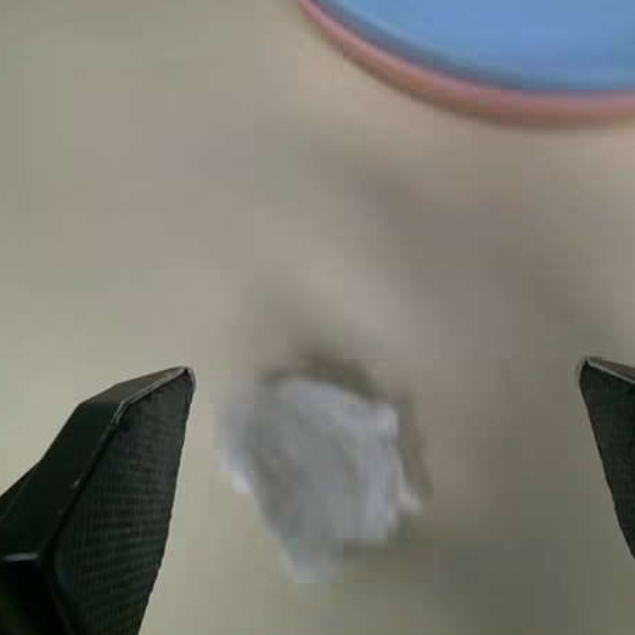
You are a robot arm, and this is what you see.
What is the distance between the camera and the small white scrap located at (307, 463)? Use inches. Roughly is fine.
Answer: 6 inches
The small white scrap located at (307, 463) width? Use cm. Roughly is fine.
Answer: 4 centimeters
